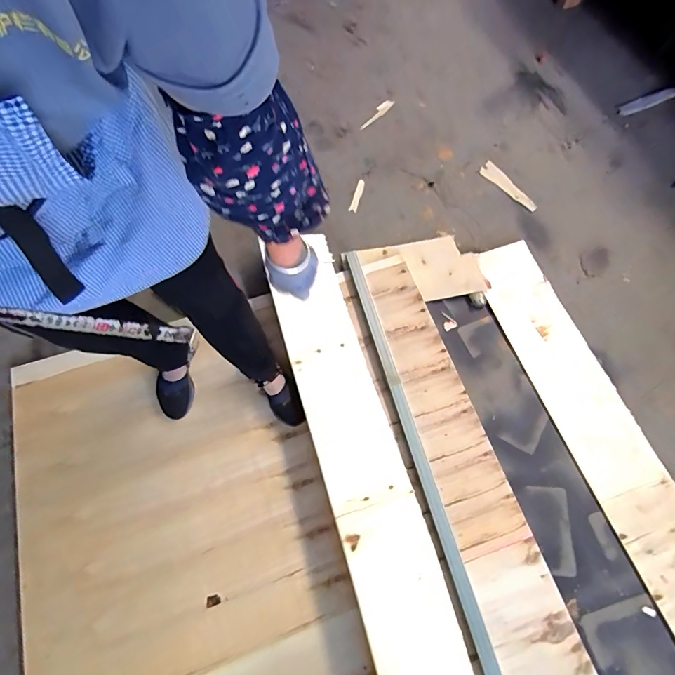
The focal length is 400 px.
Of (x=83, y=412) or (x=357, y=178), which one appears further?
(x=357, y=178)

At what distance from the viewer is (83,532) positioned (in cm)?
105.6

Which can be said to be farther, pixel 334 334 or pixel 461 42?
pixel 461 42

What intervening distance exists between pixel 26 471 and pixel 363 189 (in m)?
1.383

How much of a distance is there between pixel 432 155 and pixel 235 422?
1218 millimetres

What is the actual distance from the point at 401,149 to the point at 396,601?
150.3 centimetres

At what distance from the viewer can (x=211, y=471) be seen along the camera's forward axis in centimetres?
112.5

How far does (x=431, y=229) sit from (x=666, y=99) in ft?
3.898

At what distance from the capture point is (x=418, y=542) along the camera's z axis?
40.04 inches

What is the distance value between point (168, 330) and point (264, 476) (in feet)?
2.680

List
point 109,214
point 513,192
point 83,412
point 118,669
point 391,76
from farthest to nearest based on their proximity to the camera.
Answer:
point 391,76 → point 513,192 → point 83,412 → point 118,669 → point 109,214

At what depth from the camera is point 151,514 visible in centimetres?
108.5

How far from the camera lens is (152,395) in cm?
120.4

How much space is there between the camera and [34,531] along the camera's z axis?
1.044 meters

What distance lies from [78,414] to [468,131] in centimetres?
173.0

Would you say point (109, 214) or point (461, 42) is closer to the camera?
point (109, 214)

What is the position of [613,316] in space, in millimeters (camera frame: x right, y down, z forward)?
(903, -68, 1319)

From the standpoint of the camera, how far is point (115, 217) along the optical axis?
0.526m

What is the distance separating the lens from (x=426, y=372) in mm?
1219

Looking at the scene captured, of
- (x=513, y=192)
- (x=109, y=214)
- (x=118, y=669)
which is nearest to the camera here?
(x=109, y=214)

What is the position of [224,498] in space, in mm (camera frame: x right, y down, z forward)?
(-309, 439, 1100)

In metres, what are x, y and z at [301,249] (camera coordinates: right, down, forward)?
(-0.056, -0.135, 0.620)

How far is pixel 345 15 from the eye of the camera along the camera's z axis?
1.797 metres
